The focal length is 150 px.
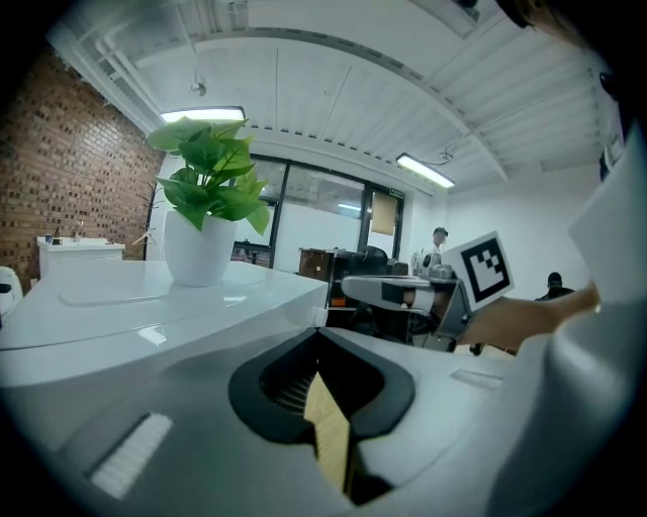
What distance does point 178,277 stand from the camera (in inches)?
5.70

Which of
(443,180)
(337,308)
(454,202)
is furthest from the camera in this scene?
(454,202)

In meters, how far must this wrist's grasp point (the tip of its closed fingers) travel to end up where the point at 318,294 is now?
0.19

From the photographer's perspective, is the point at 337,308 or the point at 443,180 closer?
the point at 337,308

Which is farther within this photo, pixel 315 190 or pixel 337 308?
pixel 315 190

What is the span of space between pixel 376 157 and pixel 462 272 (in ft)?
9.84

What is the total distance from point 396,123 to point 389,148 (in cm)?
55.5

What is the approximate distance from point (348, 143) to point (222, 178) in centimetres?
275.0

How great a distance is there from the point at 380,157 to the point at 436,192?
156.2cm

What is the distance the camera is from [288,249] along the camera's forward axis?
101.58 inches

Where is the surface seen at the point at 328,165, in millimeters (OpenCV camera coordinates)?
(138, -1667, 2523)

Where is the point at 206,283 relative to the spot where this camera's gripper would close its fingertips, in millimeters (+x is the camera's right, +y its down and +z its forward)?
(-153, -20, 57)

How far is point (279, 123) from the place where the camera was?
6.041ft

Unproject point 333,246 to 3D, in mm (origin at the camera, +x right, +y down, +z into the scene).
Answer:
(230, -180, 2759)

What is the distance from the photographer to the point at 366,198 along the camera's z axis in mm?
2809

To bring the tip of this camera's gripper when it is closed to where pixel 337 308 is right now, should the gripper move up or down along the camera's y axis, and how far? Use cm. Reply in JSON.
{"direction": "down", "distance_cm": 49.1}

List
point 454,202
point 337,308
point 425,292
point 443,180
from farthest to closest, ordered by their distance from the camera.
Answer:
1. point 454,202
2. point 443,180
3. point 337,308
4. point 425,292

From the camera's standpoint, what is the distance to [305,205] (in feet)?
8.55

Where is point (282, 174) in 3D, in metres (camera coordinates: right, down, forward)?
(-0.670, -1.469, 2.475)

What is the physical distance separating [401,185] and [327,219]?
1.72 m

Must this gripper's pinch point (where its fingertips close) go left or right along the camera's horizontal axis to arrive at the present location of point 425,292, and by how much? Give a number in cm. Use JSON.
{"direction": "right", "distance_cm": 9.9}

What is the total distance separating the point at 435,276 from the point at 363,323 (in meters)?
1.14

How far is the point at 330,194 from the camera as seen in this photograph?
2687 mm

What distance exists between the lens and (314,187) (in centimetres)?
261.8

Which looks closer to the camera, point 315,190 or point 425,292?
point 425,292

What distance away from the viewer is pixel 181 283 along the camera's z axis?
0.15 meters

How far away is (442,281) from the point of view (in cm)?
12.6
